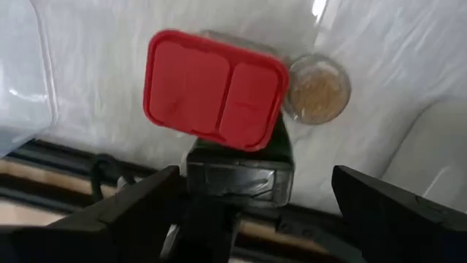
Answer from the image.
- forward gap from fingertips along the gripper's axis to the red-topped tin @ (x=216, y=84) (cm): 0.8
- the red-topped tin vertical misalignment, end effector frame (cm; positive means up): 4.0
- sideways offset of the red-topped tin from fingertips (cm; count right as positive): -1.8
